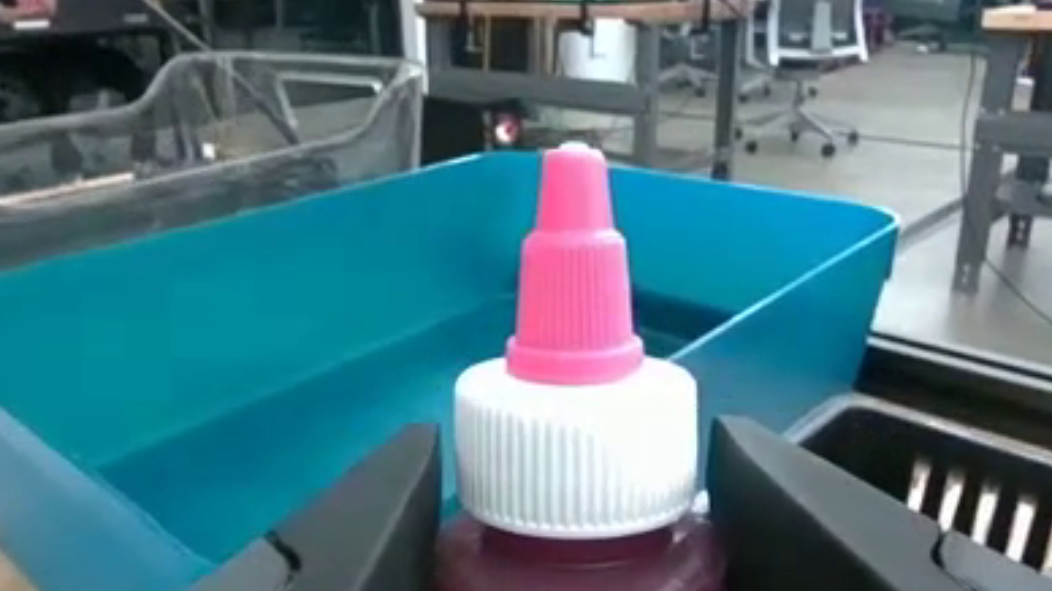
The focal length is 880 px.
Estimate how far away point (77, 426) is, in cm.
27.7
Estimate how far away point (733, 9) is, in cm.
328.2
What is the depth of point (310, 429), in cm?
30.2
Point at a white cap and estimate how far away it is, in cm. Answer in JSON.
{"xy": [578, 451], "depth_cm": 8.9}
